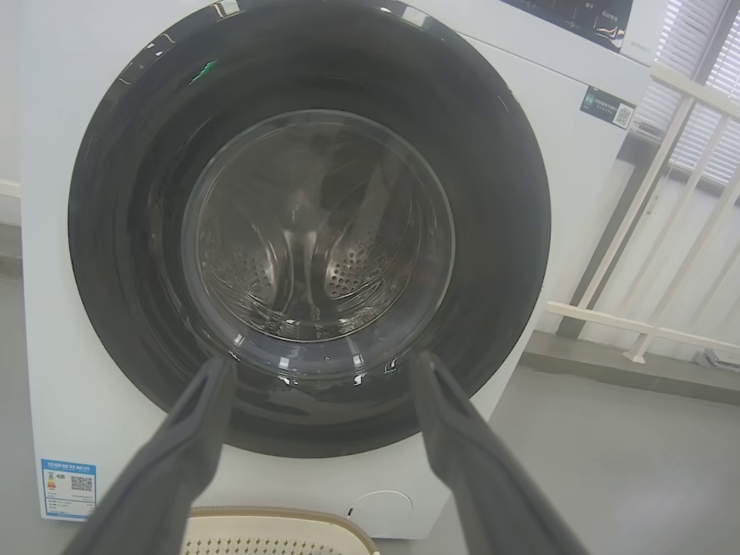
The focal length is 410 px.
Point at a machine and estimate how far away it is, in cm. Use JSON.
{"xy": [317, 165], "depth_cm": 43.2}
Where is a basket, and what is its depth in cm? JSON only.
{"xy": [264, 539], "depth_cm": 54.0}
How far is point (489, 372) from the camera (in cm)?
48.9
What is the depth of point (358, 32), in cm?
33.6
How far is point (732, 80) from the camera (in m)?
1.337
